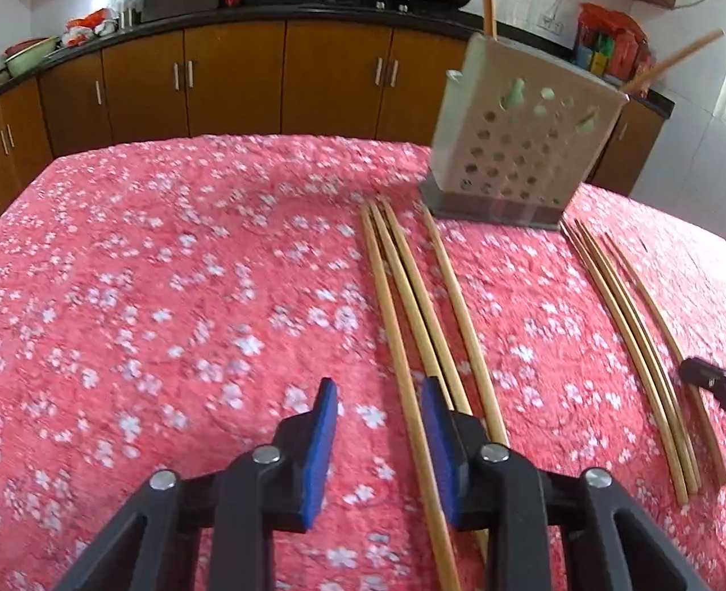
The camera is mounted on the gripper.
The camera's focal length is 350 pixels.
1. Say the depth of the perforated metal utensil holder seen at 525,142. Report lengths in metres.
0.22 metres
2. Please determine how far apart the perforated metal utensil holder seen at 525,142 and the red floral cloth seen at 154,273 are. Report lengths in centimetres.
27 centimetres
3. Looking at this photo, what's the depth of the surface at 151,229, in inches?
9 inches
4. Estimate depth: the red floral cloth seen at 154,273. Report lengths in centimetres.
19 centimetres
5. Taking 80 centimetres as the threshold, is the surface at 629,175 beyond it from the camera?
yep
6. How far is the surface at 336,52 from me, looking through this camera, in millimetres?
1045 millimetres
